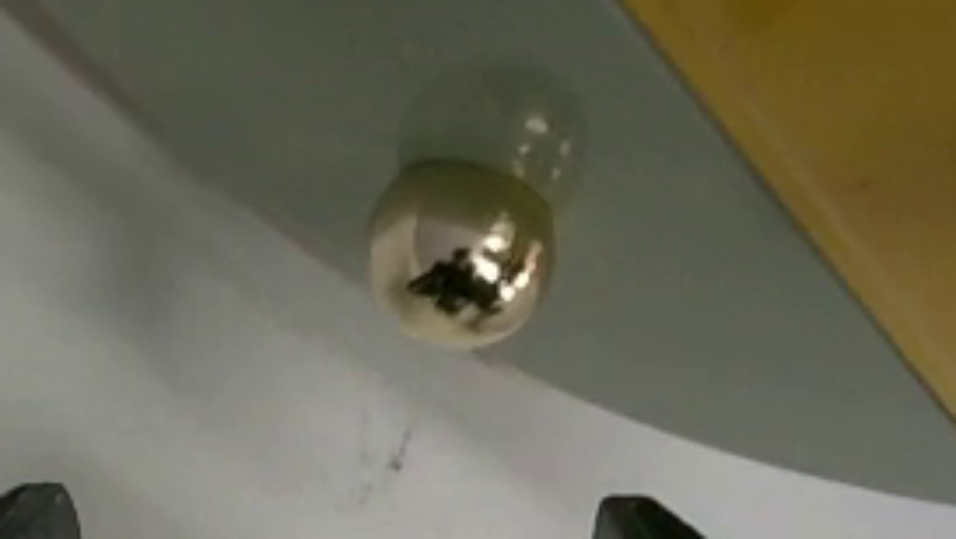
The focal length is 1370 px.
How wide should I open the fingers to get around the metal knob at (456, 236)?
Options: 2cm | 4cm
2cm

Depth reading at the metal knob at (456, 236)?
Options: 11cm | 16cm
16cm

